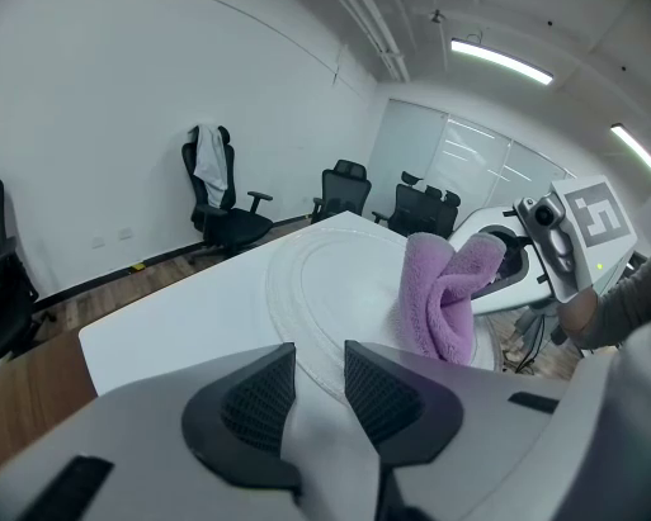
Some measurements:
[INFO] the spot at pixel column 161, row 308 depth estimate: 0.11 m
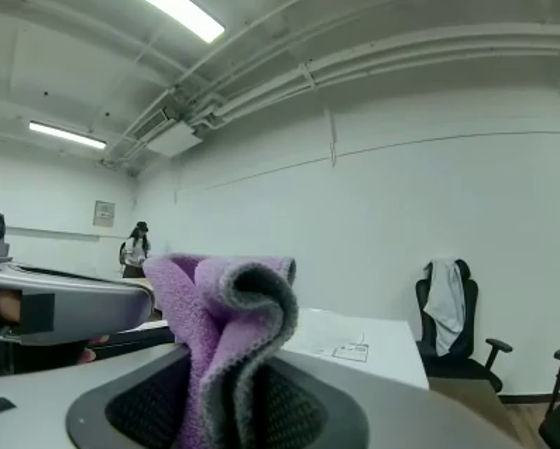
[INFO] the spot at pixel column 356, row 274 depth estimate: 1.90 m
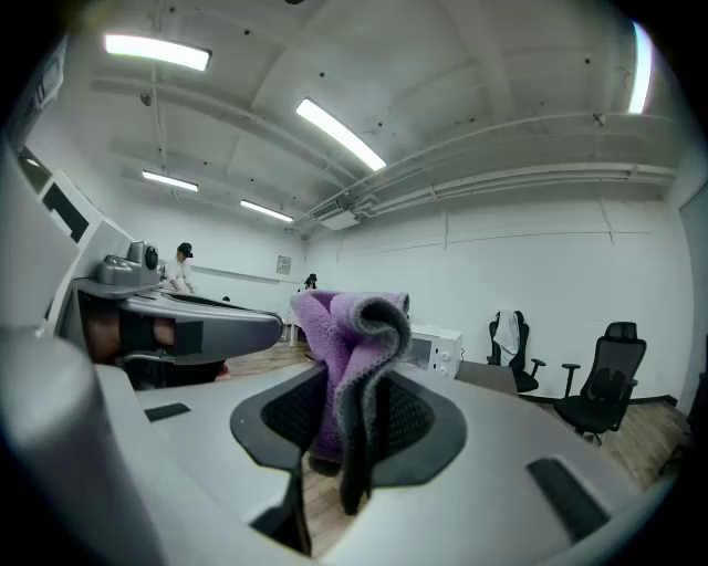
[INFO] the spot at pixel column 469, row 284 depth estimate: 2.10 m
